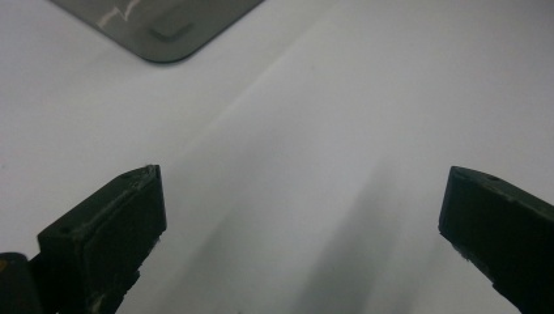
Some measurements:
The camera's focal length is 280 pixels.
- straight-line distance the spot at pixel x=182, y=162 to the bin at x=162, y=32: 94 mm
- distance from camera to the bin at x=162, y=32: 176 mm
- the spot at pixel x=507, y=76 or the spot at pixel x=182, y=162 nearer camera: The spot at pixel x=182, y=162
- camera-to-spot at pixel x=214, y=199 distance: 126 mm
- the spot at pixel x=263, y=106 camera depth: 153 mm
